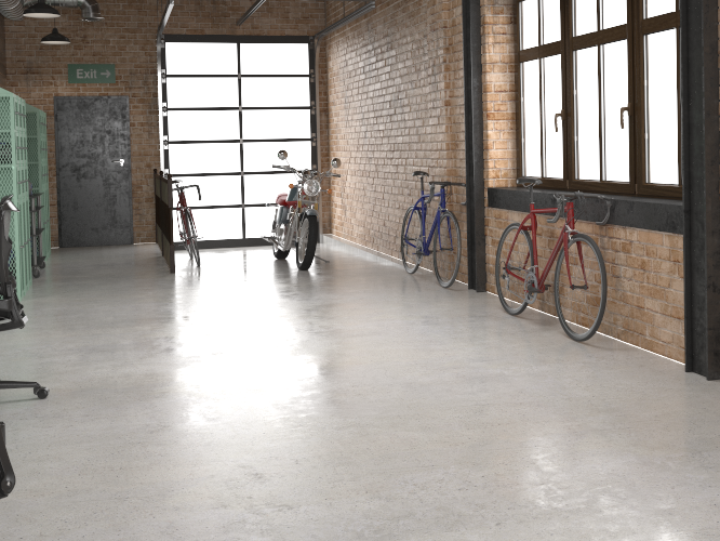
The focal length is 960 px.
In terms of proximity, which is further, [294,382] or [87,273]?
[87,273]

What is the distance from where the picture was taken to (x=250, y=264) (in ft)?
37.4

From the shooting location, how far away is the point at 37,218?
11926mm

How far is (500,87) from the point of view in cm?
810

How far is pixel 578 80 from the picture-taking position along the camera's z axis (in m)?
7.00

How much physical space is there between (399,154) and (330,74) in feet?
11.9

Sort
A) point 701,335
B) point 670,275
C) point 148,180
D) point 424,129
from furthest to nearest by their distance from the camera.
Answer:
point 148,180, point 424,129, point 670,275, point 701,335

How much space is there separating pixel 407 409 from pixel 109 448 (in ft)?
4.57

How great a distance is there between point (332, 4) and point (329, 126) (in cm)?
178

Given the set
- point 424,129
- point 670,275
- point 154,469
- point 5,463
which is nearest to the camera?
point 5,463

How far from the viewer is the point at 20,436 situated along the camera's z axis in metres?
4.57

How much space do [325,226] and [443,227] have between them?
17.7 feet

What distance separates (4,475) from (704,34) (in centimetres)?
397

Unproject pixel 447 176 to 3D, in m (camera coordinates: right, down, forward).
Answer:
(0.83, -0.89, 9.07)

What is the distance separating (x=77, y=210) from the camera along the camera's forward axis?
44.3 feet

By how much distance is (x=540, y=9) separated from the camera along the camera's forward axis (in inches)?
297

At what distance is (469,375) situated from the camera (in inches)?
212

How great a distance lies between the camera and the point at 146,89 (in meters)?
13.6

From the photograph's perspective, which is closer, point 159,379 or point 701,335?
point 701,335

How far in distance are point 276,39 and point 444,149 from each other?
18.9ft

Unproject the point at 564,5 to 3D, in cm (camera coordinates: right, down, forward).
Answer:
(157, -202, 711)

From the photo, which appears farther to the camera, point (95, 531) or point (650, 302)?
point (650, 302)

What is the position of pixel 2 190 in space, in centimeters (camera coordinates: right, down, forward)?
(-313, -71, 855)
